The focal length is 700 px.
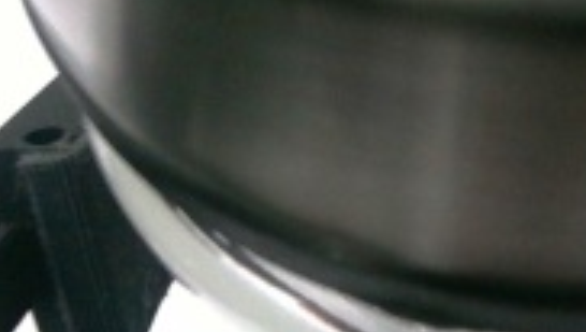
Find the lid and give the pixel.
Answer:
(532, 53)

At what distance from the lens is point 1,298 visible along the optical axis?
8.0cm

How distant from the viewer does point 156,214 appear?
0.264ft

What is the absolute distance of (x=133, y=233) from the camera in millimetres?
89

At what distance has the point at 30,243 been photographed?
8.4 cm

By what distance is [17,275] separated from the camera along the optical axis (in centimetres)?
8.3
